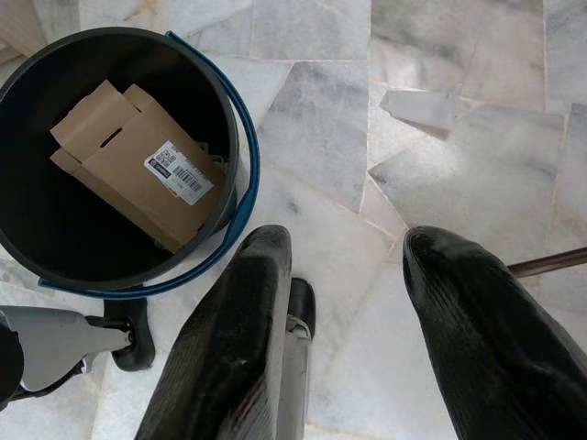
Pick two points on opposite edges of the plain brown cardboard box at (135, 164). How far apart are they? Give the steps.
Real span ≈ 15.2 cm
Opposite edges: (108, 201), (172, 117)
Span in the image = sqrt((172 - 108)^2 + (201 - 117)^2) = 106 px
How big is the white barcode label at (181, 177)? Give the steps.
Real span ≈ 9.5 cm
Opposite edges: (156, 152), (201, 197)
Span in the image = sqrt((201 - 156)^2 + (197 - 152)^2) = 64 px
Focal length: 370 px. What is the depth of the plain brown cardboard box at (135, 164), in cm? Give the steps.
Depth = focal length * real span / span in the image = 370 * 15.2 / 106 = 53.1 cm
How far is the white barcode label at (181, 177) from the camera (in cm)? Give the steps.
Depth = focal length * real span / span in the image = 370 * 9.5 / 64 = 54.9 cm
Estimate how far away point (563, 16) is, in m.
0.684
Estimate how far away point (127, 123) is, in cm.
50.7
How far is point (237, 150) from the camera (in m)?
0.391
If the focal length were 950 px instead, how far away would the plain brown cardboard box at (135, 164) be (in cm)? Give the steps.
Depth = focal length * real span / span in the image = 950 * 15.2 / 106 = 136.2 cm
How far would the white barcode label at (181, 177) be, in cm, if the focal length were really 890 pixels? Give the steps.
Depth = focal length * real span / span in the image = 890 * 9.5 / 64 = 132.1 cm
